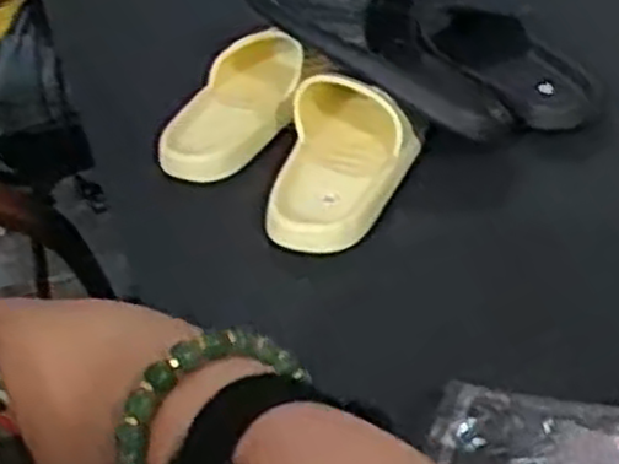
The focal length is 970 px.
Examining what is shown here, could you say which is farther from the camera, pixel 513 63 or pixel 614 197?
pixel 513 63

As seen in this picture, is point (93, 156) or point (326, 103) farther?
point (93, 156)

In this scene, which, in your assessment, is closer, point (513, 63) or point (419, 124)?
point (419, 124)

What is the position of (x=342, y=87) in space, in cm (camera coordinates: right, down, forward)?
(2.8, -12.3, 82.8)

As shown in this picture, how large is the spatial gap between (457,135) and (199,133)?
223mm

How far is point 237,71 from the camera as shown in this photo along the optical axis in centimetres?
95.1

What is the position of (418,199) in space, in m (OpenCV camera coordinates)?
(0.087, -0.026, 0.777)

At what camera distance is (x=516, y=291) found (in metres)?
0.73

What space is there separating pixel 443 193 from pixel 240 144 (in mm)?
182

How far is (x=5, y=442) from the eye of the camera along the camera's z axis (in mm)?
340

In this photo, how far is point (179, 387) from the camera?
297 mm

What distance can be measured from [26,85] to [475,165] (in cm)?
92.4

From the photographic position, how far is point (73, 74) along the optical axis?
1470 millimetres

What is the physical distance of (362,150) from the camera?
31.46 inches

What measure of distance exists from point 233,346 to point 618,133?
21.51 inches

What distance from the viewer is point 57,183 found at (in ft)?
5.17

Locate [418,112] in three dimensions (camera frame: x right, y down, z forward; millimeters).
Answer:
(89, -98, 794)

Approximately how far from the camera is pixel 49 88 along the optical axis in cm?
149.0

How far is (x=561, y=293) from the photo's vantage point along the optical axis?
0.71 m

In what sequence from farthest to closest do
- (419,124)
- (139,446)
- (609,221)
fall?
(419,124)
(609,221)
(139,446)

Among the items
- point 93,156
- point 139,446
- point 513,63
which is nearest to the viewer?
point 139,446

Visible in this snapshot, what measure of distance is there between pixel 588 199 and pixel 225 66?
38.6 centimetres

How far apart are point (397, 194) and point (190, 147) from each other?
18.5 centimetres
